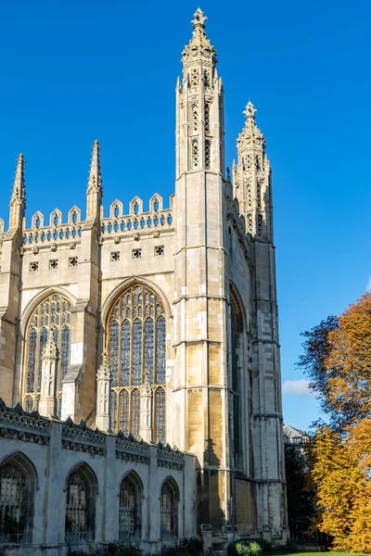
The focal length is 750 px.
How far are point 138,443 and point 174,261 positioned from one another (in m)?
11.9

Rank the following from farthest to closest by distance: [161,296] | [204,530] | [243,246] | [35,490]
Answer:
[243,246] > [161,296] > [204,530] > [35,490]

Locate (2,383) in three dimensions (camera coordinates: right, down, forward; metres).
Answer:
(-8.68, 4.99, 35.75)

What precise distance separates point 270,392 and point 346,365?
9.48m

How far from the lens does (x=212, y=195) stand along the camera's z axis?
35000 millimetres

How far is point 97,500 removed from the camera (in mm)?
22047

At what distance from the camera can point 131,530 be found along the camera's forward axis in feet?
79.9

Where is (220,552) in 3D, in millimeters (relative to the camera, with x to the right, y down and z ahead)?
(1341, 10600, 29078)

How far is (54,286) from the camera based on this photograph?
37.2 metres

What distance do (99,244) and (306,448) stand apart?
14164 millimetres

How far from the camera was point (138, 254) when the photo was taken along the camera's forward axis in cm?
3666

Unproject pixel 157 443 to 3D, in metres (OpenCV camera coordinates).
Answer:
(-1.02, 5.98, 27.25)

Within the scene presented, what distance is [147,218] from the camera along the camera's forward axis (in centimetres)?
3700

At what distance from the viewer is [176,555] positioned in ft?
85.9

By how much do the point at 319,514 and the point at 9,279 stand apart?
60.5ft

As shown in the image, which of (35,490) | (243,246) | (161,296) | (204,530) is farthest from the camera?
(243,246)

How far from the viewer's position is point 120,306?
120 feet

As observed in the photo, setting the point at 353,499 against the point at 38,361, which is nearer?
the point at 353,499

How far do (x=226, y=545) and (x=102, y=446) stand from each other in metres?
9.82

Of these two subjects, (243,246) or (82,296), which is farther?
(243,246)

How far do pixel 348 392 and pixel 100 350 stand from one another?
38.3 ft

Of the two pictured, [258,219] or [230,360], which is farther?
[258,219]

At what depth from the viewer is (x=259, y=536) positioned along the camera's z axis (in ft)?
126
